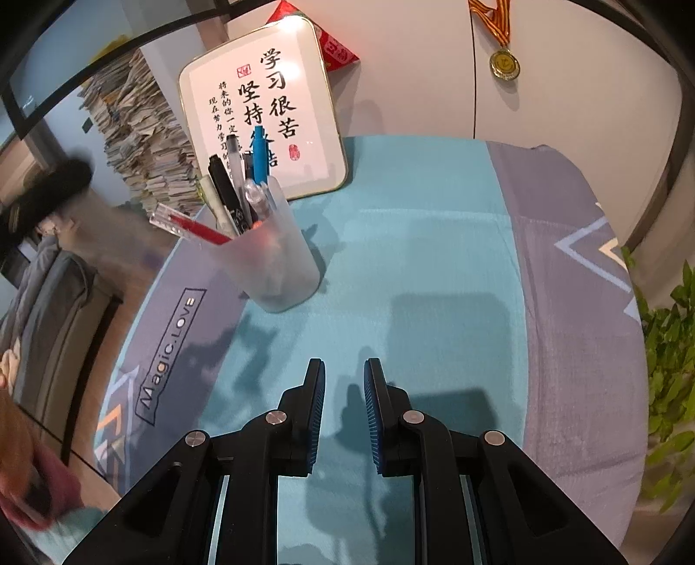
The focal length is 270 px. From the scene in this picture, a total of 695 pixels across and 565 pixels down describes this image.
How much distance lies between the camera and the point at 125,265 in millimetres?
1326

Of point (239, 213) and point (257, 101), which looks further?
point (257, 101)

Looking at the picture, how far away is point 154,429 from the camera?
189mm

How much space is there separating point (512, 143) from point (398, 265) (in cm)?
47.8

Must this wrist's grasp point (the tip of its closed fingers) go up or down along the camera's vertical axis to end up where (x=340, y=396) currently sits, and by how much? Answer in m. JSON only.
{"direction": "down", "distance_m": 0.035}

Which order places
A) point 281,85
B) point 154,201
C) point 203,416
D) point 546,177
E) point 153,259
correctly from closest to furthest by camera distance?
point 203,416 → point 281,85 → point 546,177 → point 154,201 → point 153,259

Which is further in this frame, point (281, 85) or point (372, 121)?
point (372, 121)

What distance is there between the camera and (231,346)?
0.223 meters

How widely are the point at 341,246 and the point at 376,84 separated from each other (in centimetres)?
42.8

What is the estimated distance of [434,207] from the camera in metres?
0.258

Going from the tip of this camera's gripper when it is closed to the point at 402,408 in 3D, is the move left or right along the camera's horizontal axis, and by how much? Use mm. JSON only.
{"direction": "right", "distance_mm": 19}

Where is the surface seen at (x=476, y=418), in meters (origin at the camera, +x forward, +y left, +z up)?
(0.153, -0.089, -0.082)

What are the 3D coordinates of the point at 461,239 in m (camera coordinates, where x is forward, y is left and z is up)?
(0.231, -0.109, 0.054)

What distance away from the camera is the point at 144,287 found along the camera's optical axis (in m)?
1.133

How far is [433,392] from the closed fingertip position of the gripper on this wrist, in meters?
0.078

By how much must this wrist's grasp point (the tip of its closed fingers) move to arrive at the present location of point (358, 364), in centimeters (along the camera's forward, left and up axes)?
(6.4, -0.9, -1.3)

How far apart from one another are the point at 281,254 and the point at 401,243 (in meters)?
0.116

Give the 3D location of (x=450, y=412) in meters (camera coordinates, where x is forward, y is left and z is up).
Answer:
(0.159, -0.071, -0.078)

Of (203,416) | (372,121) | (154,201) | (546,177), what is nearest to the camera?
(203,416)

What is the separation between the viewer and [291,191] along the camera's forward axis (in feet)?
0.999

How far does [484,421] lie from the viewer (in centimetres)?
14.9

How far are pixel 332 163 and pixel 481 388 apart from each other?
0.273m

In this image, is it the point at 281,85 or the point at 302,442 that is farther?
the point at 281,85

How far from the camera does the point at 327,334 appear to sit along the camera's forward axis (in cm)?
21.1

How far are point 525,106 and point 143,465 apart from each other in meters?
0.799

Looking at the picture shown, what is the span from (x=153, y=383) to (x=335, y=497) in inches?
8.37

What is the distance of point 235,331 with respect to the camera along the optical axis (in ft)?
0.760
